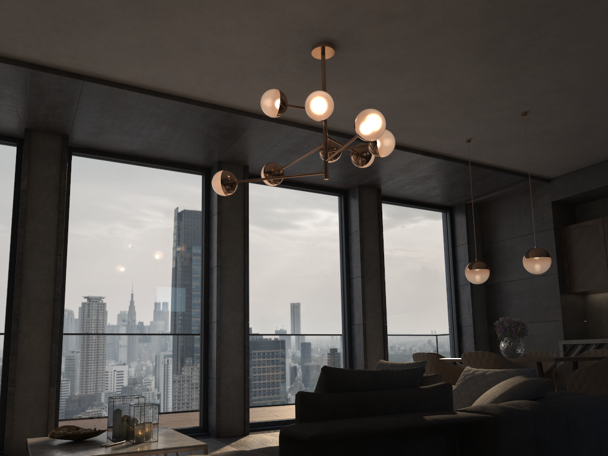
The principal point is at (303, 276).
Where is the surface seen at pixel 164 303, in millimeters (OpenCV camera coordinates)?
(-1506, 299, 5671)

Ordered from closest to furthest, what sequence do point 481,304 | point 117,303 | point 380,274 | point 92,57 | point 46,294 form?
point 92,57 < point 46,294 < point 117,303 < point 380,274 < point 481,304

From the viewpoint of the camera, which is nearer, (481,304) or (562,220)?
(562,220)

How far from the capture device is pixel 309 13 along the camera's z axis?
11.3 feet

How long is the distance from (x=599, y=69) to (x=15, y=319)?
5393 mm

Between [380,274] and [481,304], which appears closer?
[380,274]

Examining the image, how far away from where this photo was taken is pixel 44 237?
494cm

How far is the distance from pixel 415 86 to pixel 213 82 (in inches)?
66.7

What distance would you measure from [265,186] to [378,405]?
4729mm

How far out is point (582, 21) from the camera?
3.59 metres

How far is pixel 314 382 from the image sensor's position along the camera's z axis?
6.43m

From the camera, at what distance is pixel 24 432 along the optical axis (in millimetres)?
4639

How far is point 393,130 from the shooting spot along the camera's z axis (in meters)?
5.30

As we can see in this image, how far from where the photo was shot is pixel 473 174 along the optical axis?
21.4 feet

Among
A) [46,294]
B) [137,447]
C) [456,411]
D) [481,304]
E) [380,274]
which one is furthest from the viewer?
[481,304]

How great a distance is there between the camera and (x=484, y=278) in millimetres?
5266

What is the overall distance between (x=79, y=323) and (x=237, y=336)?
1600 millimetres

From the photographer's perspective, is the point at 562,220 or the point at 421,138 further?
the point at 562,220

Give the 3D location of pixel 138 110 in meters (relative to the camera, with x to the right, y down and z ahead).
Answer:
(-1.47, -1.47, 4.65)

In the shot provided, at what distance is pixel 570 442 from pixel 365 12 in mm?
2833

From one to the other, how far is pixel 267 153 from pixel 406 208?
8.74ft

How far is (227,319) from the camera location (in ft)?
18.7

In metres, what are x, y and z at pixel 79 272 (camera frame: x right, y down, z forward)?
(-2.27, -0.04, 5.30)
